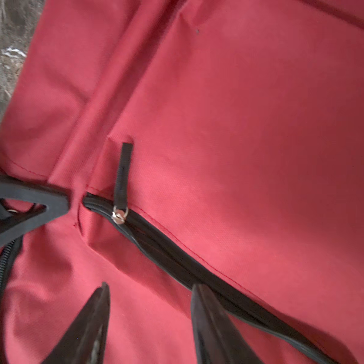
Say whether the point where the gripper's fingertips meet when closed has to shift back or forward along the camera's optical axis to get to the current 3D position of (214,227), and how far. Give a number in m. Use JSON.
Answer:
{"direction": "forward", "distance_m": 0.049}

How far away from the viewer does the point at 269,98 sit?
0.128m

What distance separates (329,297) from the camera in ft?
0.457

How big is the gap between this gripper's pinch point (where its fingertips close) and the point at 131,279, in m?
0.073

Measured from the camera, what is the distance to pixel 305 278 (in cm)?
14.0

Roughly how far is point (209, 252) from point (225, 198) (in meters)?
0.039

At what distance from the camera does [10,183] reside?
119mm

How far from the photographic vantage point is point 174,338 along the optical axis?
16.3 centimetres

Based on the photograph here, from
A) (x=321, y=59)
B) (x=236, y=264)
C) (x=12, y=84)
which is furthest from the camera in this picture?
(x=12, y=84)

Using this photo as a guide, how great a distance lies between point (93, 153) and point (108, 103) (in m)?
0.034

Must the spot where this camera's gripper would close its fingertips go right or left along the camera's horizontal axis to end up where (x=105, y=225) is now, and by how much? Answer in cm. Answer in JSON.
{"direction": "left", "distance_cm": 4.4}

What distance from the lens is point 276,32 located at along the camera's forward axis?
121 mm

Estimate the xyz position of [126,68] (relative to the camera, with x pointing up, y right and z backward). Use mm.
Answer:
(68, -36, -126)

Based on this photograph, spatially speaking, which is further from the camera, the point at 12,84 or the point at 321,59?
the point at 12,84

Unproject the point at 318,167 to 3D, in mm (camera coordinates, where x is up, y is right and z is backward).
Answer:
(8, 76, -131)

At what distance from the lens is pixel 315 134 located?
5.06 inches

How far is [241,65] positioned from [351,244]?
4.52 inches

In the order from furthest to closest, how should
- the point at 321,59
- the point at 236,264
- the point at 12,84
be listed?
the point at 12,84 > the point at 236,264 > the point at 321,59

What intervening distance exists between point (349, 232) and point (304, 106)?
0.234 feet

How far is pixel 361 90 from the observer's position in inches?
4.80

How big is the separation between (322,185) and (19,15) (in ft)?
1.552

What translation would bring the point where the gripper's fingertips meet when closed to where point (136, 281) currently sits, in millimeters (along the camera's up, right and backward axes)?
(-23, -22, -64)

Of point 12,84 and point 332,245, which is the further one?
point 12,84

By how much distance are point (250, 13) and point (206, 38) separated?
0.081 feet

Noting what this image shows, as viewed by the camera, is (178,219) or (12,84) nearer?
(178,219)

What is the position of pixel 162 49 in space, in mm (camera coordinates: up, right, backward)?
(75, -12, -122)

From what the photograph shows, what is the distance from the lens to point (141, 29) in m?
0.121
